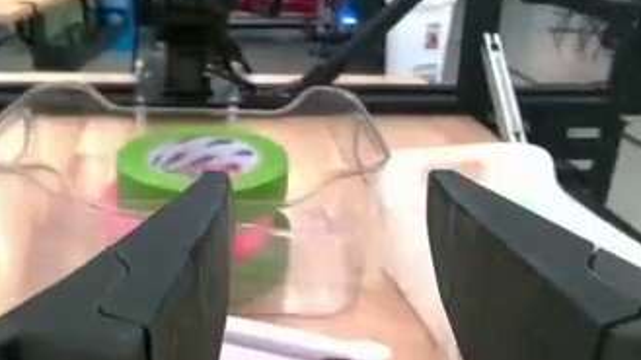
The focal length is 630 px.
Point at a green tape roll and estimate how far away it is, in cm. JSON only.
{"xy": [166, 156], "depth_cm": 46.9}
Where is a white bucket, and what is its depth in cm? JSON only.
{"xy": [417, 39], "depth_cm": 397.8}
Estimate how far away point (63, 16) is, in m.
2.055
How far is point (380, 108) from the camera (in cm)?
79.9
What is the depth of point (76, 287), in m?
0.067
